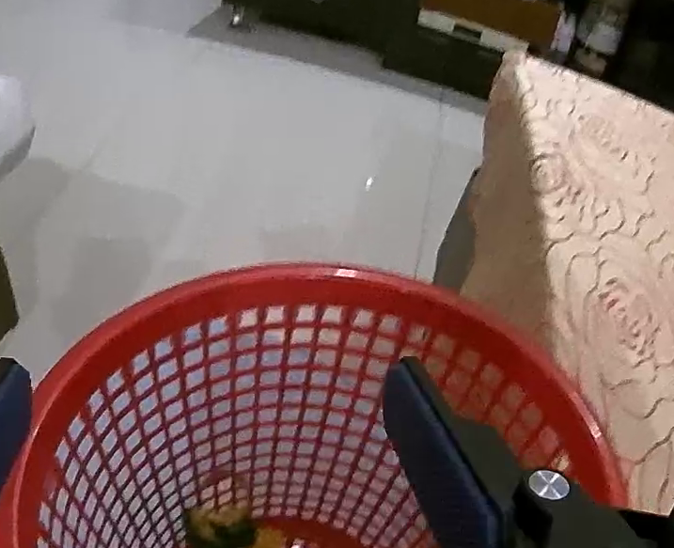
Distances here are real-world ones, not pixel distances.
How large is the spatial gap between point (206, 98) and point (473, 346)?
42.26 inches

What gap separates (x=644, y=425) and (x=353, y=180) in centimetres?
83.7

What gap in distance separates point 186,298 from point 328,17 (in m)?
1.31

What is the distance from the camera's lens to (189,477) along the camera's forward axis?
0.917 ft

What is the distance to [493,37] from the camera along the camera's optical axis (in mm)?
1362

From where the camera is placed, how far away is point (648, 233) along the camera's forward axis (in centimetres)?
43.6

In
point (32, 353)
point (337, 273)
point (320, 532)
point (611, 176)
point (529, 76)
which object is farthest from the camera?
point (32, 353)

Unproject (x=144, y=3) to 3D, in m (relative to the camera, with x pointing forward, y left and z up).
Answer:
(1.508, 0.541, 0.797)

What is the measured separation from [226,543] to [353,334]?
12.9cm

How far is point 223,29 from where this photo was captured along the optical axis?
1435 millimetres

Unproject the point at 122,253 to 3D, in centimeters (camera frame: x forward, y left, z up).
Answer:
(83.3, 32.0, 2.9)

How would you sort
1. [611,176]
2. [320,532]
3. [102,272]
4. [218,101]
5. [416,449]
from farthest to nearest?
[218,101] → [102,272] → [611,176] → [320,532] → [416,449]

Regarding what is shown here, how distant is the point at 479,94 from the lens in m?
1.44

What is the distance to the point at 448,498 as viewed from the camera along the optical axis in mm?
90

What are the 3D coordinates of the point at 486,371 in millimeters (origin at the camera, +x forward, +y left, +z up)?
(240, -64, -41)

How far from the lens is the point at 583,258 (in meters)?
0.39

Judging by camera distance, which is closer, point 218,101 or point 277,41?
point 218,101

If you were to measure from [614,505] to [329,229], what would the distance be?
2.671 feet

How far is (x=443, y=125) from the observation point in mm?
1288

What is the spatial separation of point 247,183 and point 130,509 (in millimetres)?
816

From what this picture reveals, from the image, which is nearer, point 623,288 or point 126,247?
point 623,288

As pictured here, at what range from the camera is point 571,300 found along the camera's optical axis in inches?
14.05

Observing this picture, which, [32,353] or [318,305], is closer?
[318,305]
